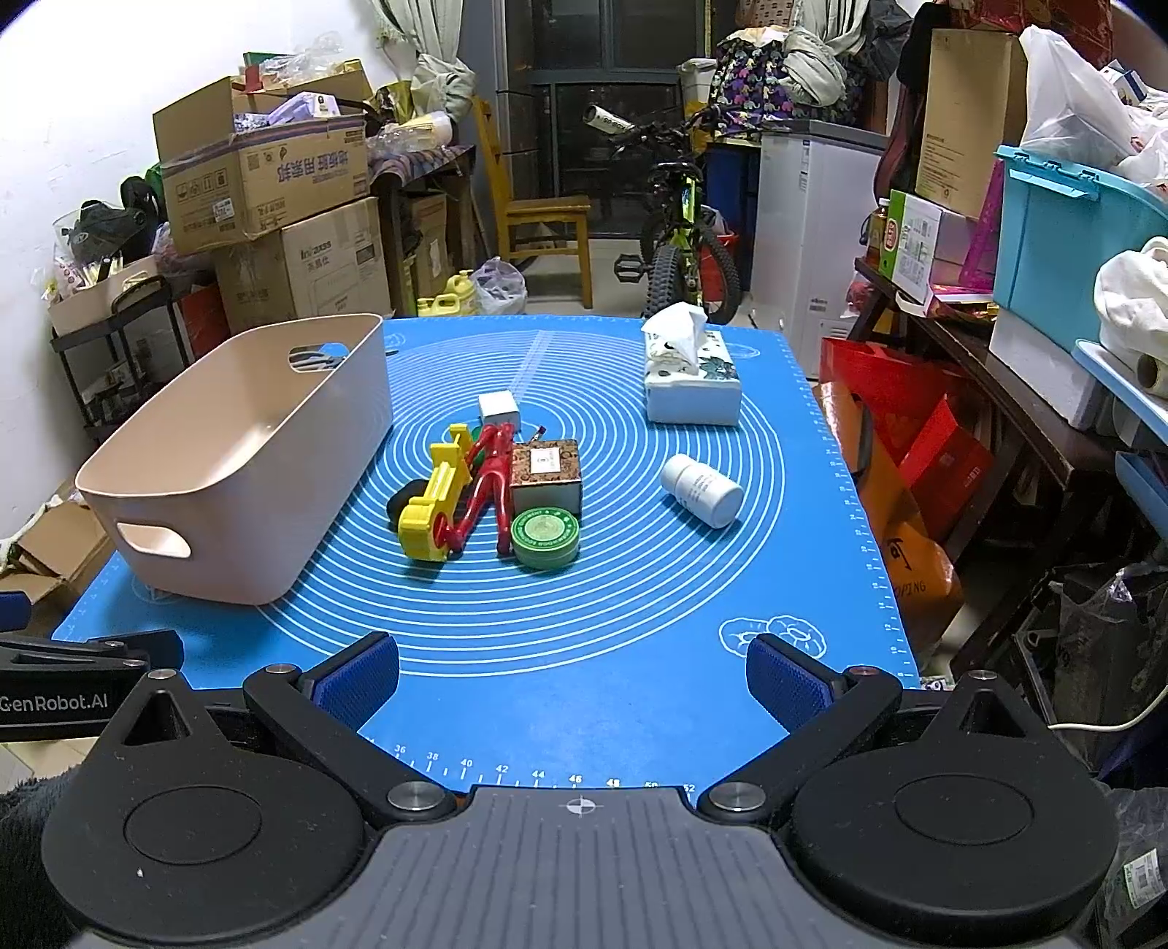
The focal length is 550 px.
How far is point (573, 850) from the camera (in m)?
0.05
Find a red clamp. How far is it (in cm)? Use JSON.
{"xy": [490, 475], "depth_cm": 42.9}
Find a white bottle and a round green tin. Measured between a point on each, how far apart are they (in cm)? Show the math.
White bottle: pixel (700, 489), depth: about 39.5 cm
Round green tin: pixel (546, 536), depth: about 37.7 cm
Gap in the image plane: about 11.7 cm
Depth gap = 39.5 - 37.7 = 1.8 cm
Total distance = sqrt(gap in the image plane^2 + depth gap^2) = sqrt(11.7^2 + 1.8^2) = 11.8 cm
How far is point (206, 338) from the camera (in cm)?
104.0
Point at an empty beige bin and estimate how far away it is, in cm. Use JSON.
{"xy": [241, 467], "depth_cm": 28.3}
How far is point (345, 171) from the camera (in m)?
1.04
